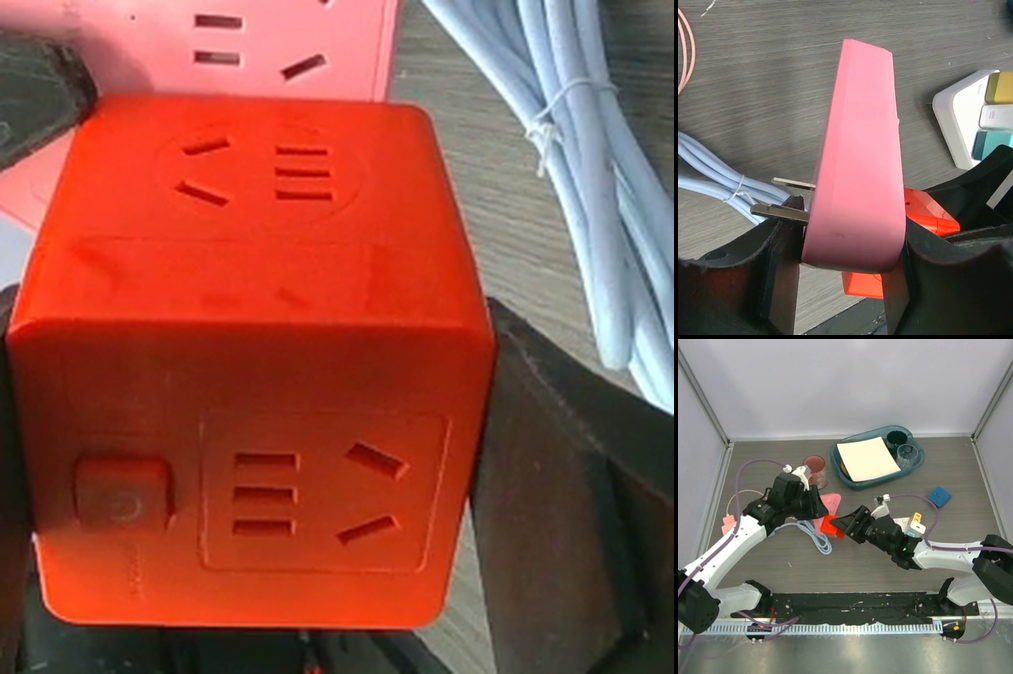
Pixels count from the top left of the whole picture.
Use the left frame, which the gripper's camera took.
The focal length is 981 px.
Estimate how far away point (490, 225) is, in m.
0.342
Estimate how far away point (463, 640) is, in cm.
35.3
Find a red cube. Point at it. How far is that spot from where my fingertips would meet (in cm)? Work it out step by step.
Where the fingertips would meet: pixel (259, 324), depth ≈ 14.9 cm
Red cube: pixel (258, 358), depth ≈ 11.4 cm
Forward = object depth - fingertip depth = 11.4 - 14.9 = -3.5 cm
Right of the fingertips ≈ 0.0 cm
Down from the fingertips ≈ 0.0 cm
Straight-line distance = sqrt(forward^2 + right^2 + down^2) = sqrt((-3.5)^2 + 0.0^2 + 0.0^2) = 3.5 cm
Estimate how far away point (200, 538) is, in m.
0.126
